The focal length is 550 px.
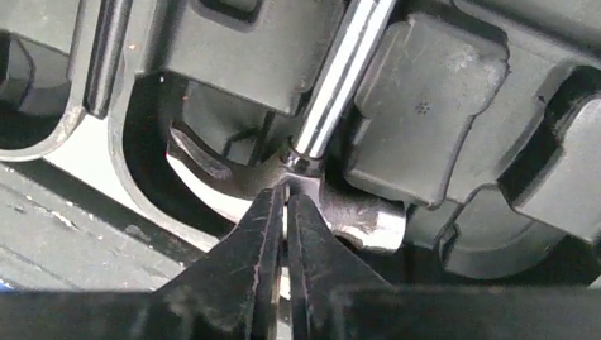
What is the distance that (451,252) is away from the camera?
7.12 inches

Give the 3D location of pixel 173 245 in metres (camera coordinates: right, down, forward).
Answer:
(-0.049, 0.029, 0.211)

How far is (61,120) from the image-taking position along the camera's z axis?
14.9 centimetres

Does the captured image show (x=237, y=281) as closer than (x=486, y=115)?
Yes

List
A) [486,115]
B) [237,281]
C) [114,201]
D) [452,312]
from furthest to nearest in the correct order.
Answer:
[114,201]
[486,115]
[237,281]
[452,312]

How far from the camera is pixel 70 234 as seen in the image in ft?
0.701

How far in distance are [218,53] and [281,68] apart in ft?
0.056

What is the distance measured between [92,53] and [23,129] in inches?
1.81

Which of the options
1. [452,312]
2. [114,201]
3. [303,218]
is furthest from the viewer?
[114,201]

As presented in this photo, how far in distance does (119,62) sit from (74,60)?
13mm

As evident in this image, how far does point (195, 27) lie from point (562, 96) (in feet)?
0.318

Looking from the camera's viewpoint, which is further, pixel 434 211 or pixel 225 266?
pixel 434 211

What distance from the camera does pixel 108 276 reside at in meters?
0.222

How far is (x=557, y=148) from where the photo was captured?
14.0 centimetres

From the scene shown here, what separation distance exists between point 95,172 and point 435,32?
13.1 cm

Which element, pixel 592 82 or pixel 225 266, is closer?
pixel 225 266

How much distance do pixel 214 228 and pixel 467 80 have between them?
0.082 metres

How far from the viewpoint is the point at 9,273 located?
22.8 centimetres

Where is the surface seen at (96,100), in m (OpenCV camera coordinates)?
(-0.055, -0.019, 0.145)

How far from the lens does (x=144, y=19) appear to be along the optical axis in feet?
0.433

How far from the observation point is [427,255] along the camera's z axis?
0.586ft

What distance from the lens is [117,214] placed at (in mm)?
208

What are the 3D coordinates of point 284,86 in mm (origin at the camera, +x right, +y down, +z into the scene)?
(-4, -22, 142)
